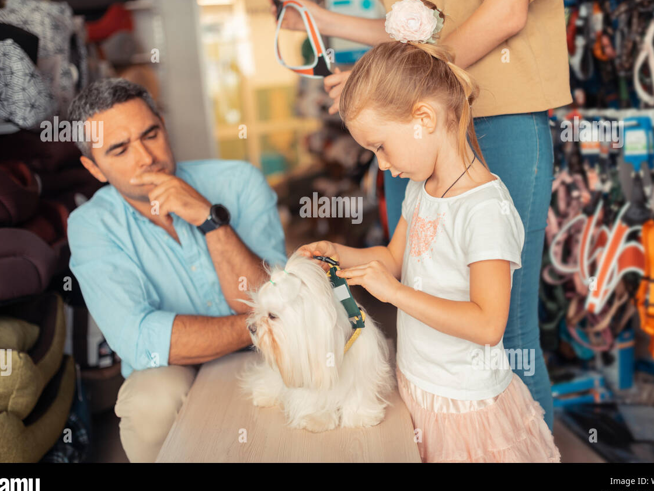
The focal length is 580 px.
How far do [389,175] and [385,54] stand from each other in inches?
20.3

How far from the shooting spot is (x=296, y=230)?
6.44 metres

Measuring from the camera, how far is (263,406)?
1497 millimetres

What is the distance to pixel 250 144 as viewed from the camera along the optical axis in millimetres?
7790

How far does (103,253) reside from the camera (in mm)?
1880

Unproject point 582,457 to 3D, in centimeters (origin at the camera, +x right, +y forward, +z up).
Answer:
(109, 247, -90)

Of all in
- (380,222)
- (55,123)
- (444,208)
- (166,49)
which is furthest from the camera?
(166,49)

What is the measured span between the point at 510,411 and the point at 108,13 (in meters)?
5.45

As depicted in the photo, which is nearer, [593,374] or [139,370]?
[139,370]

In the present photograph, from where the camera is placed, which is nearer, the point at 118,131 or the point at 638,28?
the point at 118,131

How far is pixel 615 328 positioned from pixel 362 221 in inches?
103

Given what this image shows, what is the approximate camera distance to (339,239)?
215 inches

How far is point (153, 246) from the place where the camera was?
1993mm

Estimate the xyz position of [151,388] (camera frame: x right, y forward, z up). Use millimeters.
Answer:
(-526, 1746, -428)

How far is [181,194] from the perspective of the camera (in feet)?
5.95

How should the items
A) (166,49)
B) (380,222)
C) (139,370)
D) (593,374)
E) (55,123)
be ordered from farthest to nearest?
(166,49), (380,222), (593,374), (55,123), (139,370)

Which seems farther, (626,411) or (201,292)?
(626,411)

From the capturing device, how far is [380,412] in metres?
1.38

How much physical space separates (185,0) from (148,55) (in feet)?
2.52

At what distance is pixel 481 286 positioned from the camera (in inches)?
46.7

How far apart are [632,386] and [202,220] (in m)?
2.36
